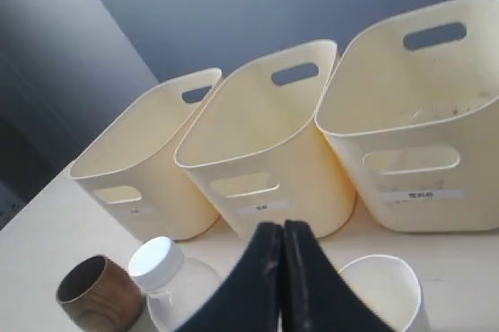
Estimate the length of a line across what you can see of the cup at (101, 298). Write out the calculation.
True size ≈ 9.6 cm
Edge pixels: (72, 269), (129, 326)
Size in the image = √((129 − 72)² + (326 − 269)²) = 81 px
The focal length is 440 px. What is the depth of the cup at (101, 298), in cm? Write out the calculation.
Depth = focal length × true size / size in the image = 440 × 9.6 / 81 = 52.1 cm
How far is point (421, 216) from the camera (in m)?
0.421
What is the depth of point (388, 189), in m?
0.410
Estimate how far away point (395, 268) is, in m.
0.334
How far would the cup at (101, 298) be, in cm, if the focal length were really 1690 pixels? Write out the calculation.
Depth = focal length × true size / size in the image = 1690 × 9.6 / 81 = 200.3 cm
